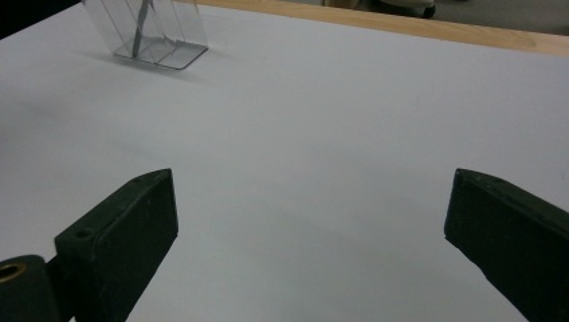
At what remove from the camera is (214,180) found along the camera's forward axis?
0.236 m

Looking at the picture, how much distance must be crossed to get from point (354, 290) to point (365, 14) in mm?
421

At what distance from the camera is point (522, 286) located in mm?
69

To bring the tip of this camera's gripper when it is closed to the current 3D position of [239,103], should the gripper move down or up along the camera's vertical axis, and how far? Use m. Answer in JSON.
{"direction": "up", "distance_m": 0.064}

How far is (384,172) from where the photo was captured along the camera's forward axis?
0.227 meters

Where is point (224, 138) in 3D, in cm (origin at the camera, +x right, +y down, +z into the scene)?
(-5.4, -2.0, 26.7)

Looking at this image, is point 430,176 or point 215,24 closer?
point 430,176

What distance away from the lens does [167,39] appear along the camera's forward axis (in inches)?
12.59

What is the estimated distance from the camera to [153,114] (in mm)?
298

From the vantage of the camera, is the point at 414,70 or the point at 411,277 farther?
the point at 414,70

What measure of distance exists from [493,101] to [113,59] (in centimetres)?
44.1

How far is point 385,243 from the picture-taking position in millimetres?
190

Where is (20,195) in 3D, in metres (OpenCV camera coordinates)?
(-0.220, 0.029, 0.242)

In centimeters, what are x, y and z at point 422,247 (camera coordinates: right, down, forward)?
(8.9, 5.6, 18.6)

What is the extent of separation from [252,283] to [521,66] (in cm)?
33.7

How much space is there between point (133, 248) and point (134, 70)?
352mm

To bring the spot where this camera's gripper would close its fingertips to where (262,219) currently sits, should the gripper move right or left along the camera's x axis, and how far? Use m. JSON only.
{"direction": "left", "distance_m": 0.024}

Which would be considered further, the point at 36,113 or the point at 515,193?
the point at 36,113

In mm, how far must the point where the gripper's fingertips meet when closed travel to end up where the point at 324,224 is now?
99

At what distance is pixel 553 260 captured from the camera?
0.062 meters

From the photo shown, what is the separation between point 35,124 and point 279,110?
258 mm

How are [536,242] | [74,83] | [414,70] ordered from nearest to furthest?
[536,242] < [414,70] < [74,83]

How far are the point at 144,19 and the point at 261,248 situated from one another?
0.899 feet

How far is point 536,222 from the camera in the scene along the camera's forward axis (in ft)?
0.212

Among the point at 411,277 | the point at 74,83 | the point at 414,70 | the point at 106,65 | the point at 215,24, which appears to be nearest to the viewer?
the point at 411,277

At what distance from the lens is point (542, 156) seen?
0.734 feet

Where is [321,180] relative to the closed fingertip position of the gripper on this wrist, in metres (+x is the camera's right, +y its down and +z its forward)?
(0.020, 0.009, 0.115)
